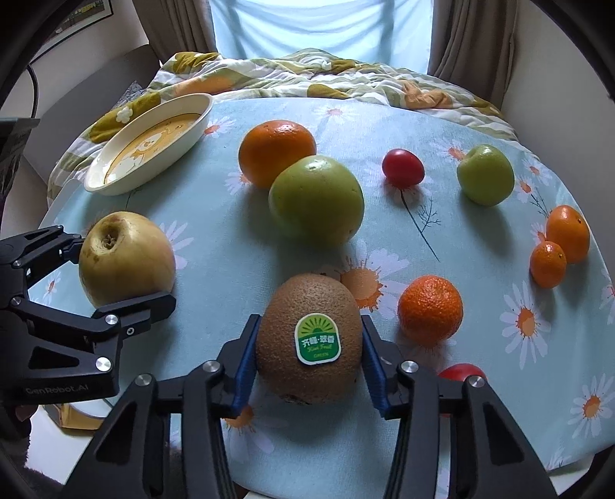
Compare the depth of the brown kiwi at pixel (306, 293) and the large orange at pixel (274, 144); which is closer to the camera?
Pretty sure it's the brown kiwi.
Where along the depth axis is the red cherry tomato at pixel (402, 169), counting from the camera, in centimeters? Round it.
Its depth is about 16 cm.
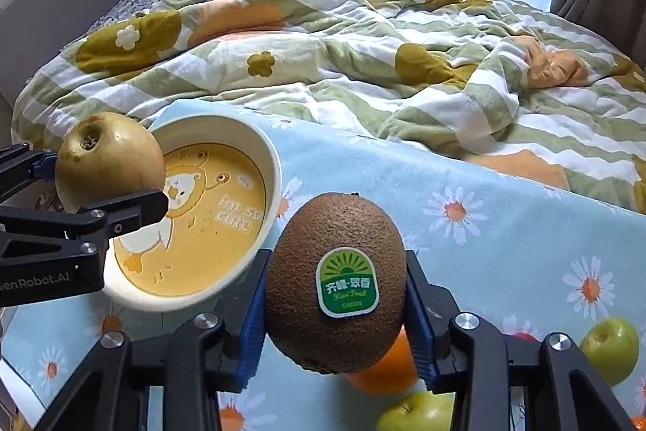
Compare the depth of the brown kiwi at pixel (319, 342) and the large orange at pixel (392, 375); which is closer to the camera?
Pretty sure it's the brown kiwi.
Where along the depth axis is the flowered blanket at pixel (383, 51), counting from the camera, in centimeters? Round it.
Its depth is about 65 cm.
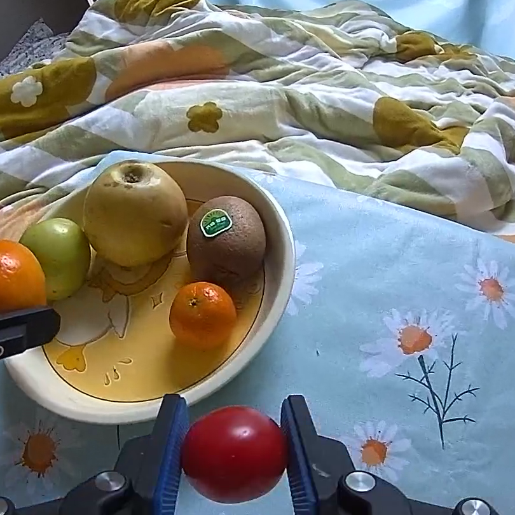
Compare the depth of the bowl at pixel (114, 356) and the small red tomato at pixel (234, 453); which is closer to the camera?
Pretty sure it's the small red tomato.
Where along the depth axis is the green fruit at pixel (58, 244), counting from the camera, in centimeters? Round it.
Its depth is about 23 cm.
